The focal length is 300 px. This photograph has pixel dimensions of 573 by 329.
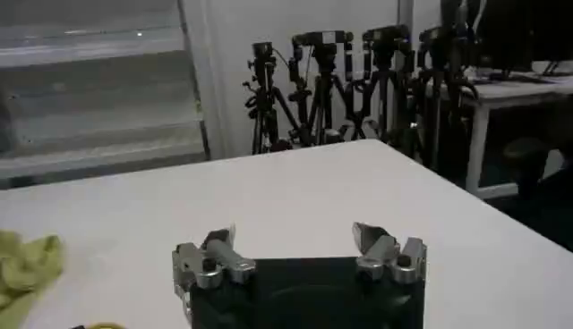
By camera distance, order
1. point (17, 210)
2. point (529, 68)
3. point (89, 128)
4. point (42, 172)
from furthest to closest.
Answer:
point (89, 128) > point (529, 68) > point (42, 172) > point (17, 210)

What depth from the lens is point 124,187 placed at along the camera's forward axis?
1.996ft

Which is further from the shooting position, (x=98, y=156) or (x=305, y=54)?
(x=305, y=54)

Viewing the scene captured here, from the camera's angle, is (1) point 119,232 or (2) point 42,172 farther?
(2) point 42,172

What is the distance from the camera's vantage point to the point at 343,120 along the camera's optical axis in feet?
4.932

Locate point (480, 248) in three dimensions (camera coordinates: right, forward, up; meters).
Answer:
(0.214, 0.330, -0.089)

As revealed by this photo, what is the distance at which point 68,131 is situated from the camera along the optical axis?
1392 millimetres

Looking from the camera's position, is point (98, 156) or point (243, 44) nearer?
point (98, 156)

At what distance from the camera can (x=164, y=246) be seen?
0.394 meters

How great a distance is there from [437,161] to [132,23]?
1510 mm

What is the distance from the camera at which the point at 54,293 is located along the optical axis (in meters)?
0.326

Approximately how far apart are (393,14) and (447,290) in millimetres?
1764

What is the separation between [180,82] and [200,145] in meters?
0.477

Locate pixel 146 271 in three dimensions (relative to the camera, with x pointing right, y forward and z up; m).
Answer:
(-0.170, 0.349, -0.120)

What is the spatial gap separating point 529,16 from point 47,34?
2.008 m

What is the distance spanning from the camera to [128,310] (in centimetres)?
29.4

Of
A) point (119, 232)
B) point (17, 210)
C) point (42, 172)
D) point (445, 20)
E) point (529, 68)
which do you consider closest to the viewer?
point (119, 232)

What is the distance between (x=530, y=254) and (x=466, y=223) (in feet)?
0.243

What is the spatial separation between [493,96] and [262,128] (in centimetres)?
99.3

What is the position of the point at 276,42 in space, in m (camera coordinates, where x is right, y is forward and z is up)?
(-0.075, 1.594, 0.689)

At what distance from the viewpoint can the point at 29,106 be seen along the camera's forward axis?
4.368 ft

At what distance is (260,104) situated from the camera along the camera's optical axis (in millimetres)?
1176

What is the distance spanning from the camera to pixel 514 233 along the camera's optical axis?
0.350 meters
